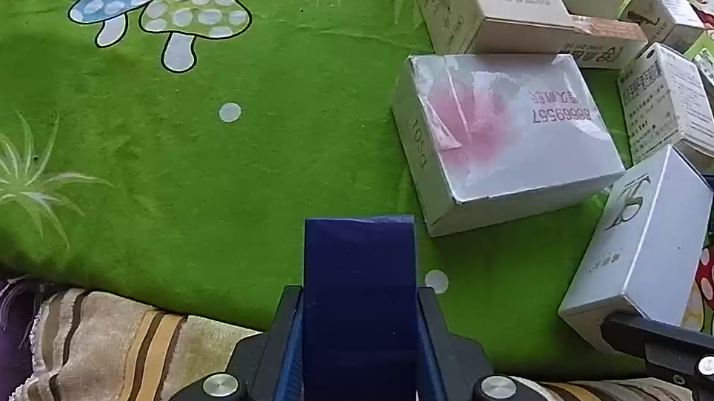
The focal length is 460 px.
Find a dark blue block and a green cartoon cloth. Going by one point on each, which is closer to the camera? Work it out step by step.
Dark blue block: pixel (361, 263), depth ~ 11.1 cm
Green cartoon cloth: pixel (135, 23), depth ~ 20.4 cm
Depths: 11.1 < 20.4
Answer: dark blue block
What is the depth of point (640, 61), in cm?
22.3
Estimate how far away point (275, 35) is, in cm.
21.4
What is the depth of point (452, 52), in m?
0.205
